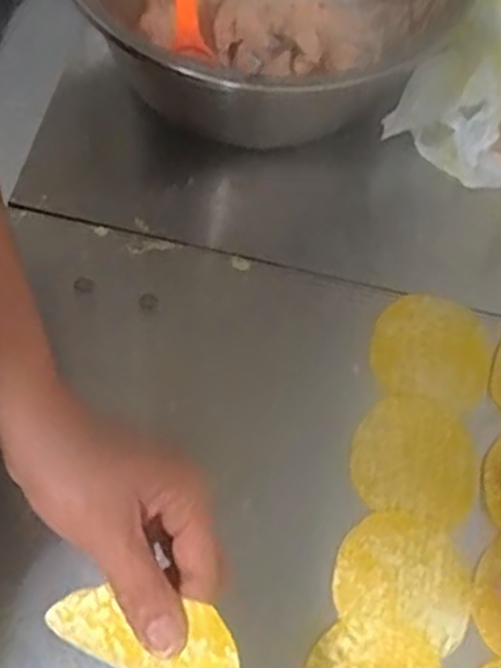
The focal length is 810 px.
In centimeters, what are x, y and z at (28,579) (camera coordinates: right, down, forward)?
(-13.1, 14.4, 47.9)

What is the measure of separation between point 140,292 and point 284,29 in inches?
9.37

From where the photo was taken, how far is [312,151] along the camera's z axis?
623 mm

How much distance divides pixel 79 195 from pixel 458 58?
14.20 inches

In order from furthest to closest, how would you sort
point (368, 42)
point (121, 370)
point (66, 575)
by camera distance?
point (368, 42) > point (121, 370) > point (66, 575)

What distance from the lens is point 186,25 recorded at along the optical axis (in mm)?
590

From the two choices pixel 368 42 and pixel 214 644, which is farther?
pixel 368 42

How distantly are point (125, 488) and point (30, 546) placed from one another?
0.584 ft

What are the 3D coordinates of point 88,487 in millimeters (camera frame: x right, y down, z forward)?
(-67, 63, 335)

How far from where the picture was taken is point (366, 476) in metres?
0.517

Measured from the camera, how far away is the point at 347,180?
61.9 cm

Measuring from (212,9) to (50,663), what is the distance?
0.494 meters

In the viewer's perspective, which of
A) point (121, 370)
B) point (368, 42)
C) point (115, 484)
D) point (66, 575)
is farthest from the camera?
point (368, 42)

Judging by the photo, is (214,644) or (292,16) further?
(292,16)

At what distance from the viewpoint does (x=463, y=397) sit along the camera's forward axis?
0.546m

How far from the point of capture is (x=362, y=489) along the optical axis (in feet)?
1.689

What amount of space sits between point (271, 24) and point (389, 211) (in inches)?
6.81

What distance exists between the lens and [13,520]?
0.490 meters

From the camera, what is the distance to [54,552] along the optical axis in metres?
0.486

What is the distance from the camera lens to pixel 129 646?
1.153ft

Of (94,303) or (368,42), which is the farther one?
(368,42)

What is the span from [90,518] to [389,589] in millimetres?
228

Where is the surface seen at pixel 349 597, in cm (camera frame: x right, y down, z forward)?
(5.7, 15.4, 48.7)
